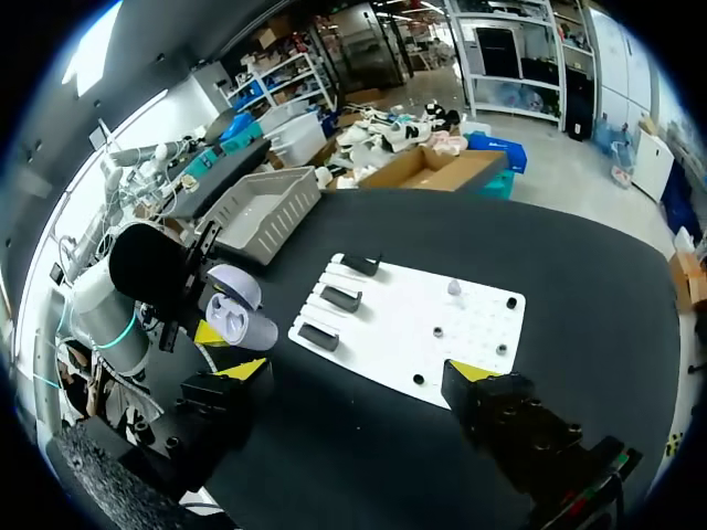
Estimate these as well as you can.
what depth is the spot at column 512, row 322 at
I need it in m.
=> approximately 0.231 metres
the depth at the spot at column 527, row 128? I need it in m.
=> approximately 1.677 metres
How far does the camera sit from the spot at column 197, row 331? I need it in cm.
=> approximately 13.7 centimetres
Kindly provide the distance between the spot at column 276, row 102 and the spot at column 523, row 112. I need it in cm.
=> approximately 369.4 centimetres
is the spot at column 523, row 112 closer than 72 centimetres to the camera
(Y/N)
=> N
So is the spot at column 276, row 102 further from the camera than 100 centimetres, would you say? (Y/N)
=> Y
